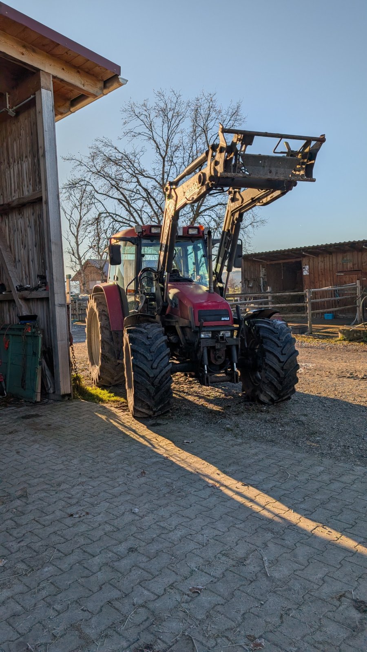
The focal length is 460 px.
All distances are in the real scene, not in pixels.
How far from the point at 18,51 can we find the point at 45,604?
6740mm

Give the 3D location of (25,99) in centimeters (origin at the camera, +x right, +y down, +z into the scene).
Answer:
(-248, -355, 720)

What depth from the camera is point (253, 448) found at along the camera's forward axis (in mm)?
4680

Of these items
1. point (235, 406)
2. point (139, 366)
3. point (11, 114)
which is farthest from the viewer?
point (11, 114)

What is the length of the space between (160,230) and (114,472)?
3778mm

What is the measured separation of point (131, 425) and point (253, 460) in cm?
178

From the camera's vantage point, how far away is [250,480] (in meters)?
3.89

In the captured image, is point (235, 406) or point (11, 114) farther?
point (11, 114)

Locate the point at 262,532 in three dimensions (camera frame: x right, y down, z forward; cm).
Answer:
(53, 137, 305)

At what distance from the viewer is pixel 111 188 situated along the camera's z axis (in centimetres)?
2466

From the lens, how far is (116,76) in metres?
7.19

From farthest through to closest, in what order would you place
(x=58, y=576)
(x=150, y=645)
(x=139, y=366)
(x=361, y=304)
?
1. (x=361, y=304)
2. (x=139, y=366)
3. (x=58, y=576)
4. (x=150, y=645)

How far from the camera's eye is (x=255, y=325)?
20.0 ft

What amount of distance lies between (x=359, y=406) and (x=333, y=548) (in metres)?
3.57

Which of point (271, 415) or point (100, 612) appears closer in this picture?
point (100, 612)

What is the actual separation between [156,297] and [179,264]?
0.71m

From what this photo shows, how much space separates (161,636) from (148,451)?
2.55 metres

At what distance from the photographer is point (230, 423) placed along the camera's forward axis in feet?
18.1

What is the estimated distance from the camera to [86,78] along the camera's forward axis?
7223 mm

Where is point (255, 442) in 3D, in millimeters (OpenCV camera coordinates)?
(765, 1234, 4867)

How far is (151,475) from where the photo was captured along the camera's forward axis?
4078mm

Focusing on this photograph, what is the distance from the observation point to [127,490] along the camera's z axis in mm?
3768
